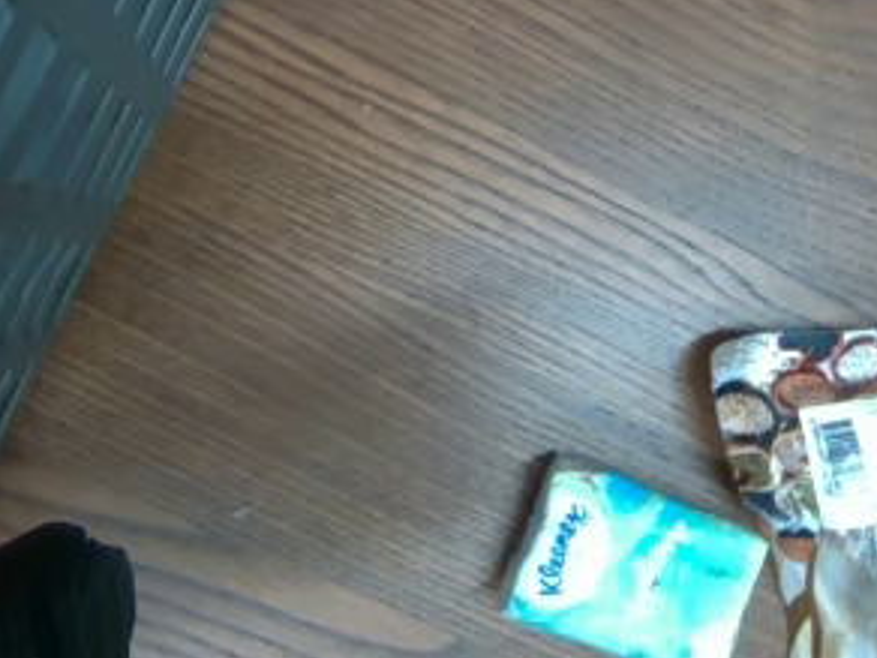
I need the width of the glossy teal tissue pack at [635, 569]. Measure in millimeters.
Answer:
Roughly 52 mm.
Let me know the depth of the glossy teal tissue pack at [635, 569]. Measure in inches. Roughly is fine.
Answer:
Roughly 12 in.
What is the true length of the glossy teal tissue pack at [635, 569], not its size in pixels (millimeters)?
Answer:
Roughly 75 mm.
